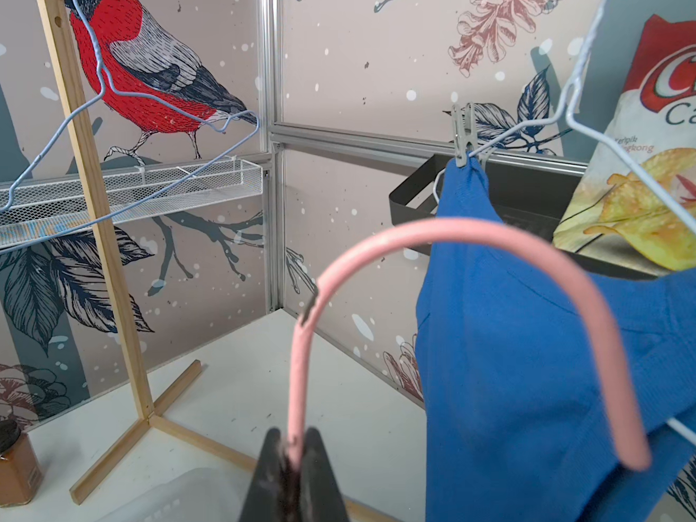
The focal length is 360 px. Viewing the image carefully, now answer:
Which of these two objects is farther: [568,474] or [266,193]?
[266,193]

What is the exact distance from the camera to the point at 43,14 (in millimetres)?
314

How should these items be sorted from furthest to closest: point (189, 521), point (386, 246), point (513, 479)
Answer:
point (189, 521) > point (513, 479) > point (386, 246)

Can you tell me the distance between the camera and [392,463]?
0.58 meters

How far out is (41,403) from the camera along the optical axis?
1.913ft

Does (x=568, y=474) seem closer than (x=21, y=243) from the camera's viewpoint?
Yes

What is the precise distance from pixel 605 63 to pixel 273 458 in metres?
0.53

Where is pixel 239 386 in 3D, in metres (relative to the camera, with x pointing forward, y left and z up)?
(0.664, 0.210, -0.223)

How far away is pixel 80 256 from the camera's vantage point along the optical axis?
563mm

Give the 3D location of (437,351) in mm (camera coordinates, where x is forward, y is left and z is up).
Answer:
(383, -86, -84)

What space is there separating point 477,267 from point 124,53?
24.14 inches

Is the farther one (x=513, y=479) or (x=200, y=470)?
(x=200, y=470)

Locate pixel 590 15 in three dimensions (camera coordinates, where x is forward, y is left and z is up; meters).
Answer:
(0.437, -0.265, 0.258)

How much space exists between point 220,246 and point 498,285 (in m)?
0.63

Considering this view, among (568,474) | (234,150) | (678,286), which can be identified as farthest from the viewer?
(234,150)

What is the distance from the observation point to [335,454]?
573 millimetres

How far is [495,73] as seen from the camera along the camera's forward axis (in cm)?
51.0

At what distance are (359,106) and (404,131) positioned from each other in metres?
0.10

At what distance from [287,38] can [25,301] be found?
2.178 ft

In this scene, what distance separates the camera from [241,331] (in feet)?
2.65

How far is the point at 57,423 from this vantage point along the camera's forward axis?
1.768ft

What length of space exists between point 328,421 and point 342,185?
41.2cm

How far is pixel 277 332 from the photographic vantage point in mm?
818
